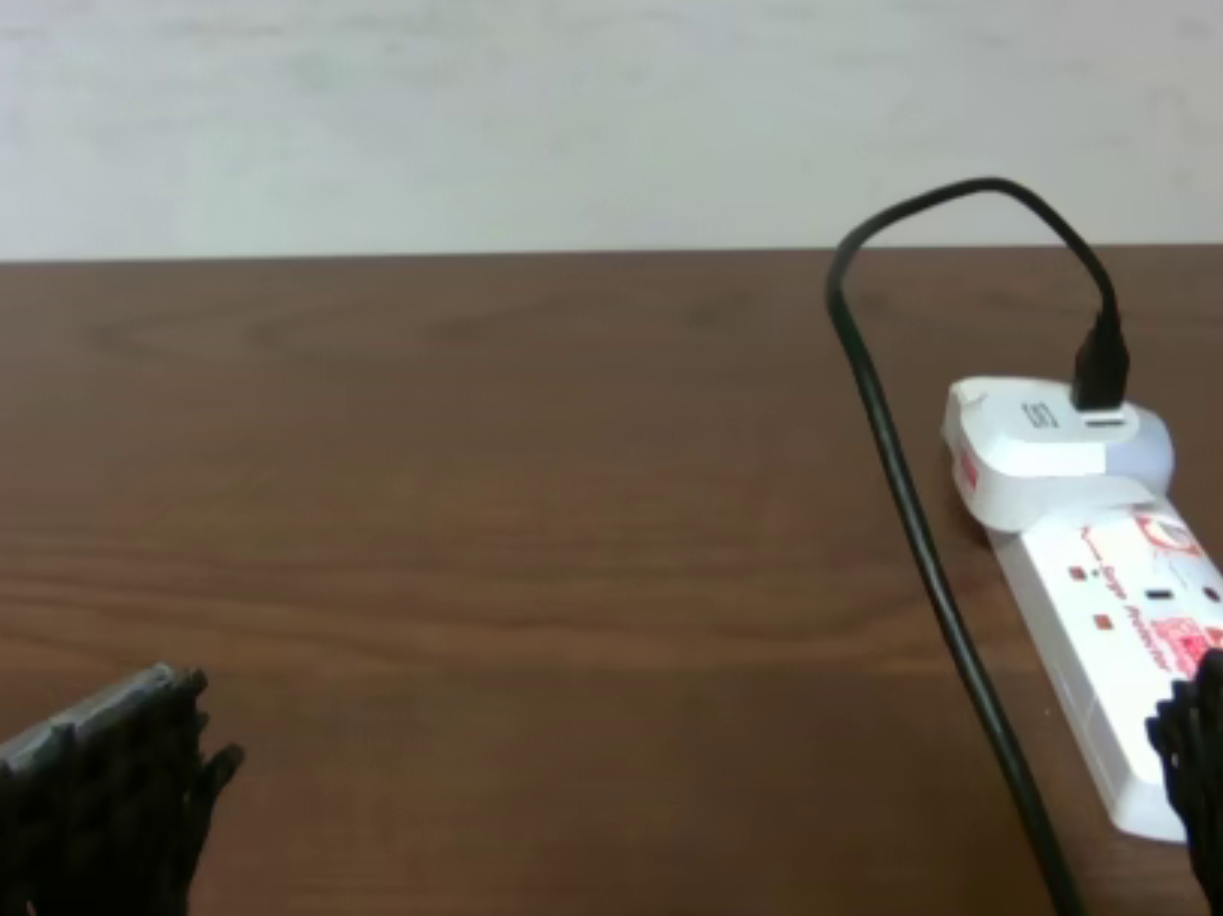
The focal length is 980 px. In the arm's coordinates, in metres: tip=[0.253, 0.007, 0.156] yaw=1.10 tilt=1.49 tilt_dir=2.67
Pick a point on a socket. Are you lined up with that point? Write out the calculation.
Socket: pixel (1113, 604)
Going straight down, the gripper lands: below the image
Gap right in the image ≈ 0.133 m
Gap up in the image ≈ 0.170 m
Image right, in the arm's axes = (cos(yaw), sin(yaw)) = (cos(1.10), sin(1.10)) = (0.454, 0.891)
Image up, in the arm's axes = (-sin(yaw), cos(yaw)) = (-0.891, 0.454)
Move = gap right × image right + gap up × image up = 0.133 × (0.454, 0.891) + 0.170 × (-0.891, 0.454) = (-0.091, 0.196) m
New position = tip + move = (0.253, 0.007) + (-0.091, 0.196) = (0.162, 0.203) m
Distance to move = √((-0.091)² + 0.196²) = 0.216 m
Lined up (within 0.02 m)? 0.216 ≥ 0.02, so no
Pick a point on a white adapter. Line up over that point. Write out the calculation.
White adapter: pixel (1052, 438)
Going straight down, the gripper lands: below the image
Gap right in the image ≈ 0.126 m
Gap up in the image ≈ 0.218 m
Image right, in the arm's axes = (cos(yaw), sin(yaw)) = (cos(1.10), sin(1.10)) = (0.454, 0.891)
Image up, in the arm's axes = (-sin(yaw), cos(yaw)) = (-0.891, 0.454)
Move = gap right × image right + gap up × image up = 0.126 × (0.454, 0.891) + 0.218 × (-0.891, 0.454) = (-0.137, 0.211) m
New position = tip + move = (0.253, 0.007) + (-0.137, 0.211) = (0.116, 0.218) m
Distance to move = √((-0.137)² + 0.211²) = 0.252 m
Lined up before moving (within 0.02 m)? 0.252 ≥ 0.02, so no
